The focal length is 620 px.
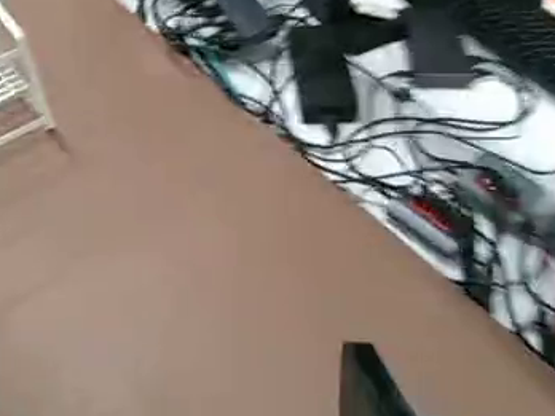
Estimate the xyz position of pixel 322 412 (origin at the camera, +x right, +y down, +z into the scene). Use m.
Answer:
(0.045, 0.211, 0.676)

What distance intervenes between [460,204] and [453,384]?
0.231 m

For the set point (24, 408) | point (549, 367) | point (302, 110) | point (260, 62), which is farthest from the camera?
point (260, 62)

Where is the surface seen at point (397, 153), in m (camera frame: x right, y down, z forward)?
(0.166, -0.077, 0.890)

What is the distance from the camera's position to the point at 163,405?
666 mm

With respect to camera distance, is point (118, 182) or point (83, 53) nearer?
point (118, 182)

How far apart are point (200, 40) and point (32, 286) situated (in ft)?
1.539

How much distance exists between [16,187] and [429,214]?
546 mm

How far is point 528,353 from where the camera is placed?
0.731m

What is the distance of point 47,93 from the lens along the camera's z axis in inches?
35.99

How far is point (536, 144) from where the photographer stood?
0.916 metres

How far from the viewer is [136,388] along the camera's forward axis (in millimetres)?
673

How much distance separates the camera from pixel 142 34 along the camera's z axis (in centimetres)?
100.4

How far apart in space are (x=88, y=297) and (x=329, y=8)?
60.5 cm

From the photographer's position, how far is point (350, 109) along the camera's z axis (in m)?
0.912

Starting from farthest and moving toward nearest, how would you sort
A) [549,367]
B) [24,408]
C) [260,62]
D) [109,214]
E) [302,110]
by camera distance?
[260,62], [302,110], [109,214], [549,367], [24,408]

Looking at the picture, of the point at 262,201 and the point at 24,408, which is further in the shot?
the point at 262,201

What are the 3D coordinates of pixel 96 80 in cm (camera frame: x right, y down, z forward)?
(-28.4, -20.0, 93.6)

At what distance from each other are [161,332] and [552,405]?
418 mm

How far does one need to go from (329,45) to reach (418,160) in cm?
24.2

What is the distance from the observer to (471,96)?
3.163ft

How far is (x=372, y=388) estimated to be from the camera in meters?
0.122
